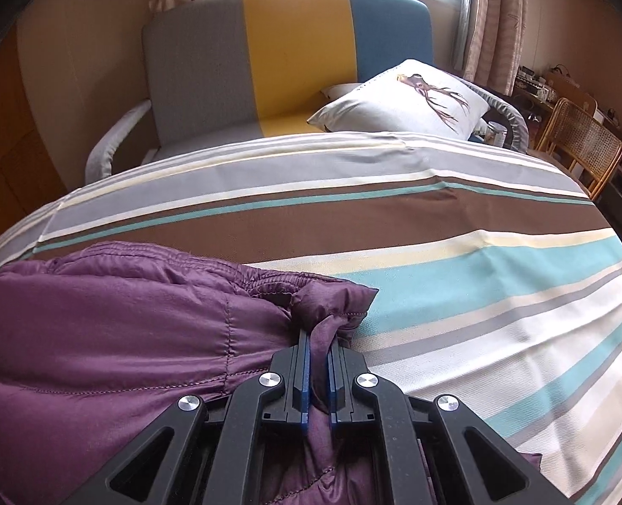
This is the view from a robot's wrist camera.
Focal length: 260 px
- depth of the surface at (310, 88) relative to the surface at (214, 336), how much more
1: 17 centimetres
2: 33 centimetres
3: 130 centimetres
4: 66 centimetres
- 4
- What's the distance to the surface at (469, 257) from the camera position?
1: 15 centimetres
2: 30 centimetres
- 1
- Depth estimate for the surface at (388, 475), please.
1: 2 centimetres
2: 4 centimetres
3: 8 centimetres
4: 1 centimetre
- 2
- For this photo, is the surface at (197, 190) or the surface at (338, 86) closer to the camera?
1: the surface at (338, 86)
2: the surface at (197, 190)
- 2
- The surface at (301, 389) and the surface at (310, 88): distance?
1: 437 centimetres
2: 93 centimetres
3: 201 centimetres
- 2
- What depth does the camera see the surface at (301, 389) at?
1: 7 centimetres
2: 4 centimetres
- 1
- Let me check the distance from the surface at (197, 190) to the surface at (469, 257).
1: 15 centimetres
2: 21 centimetres
- 2
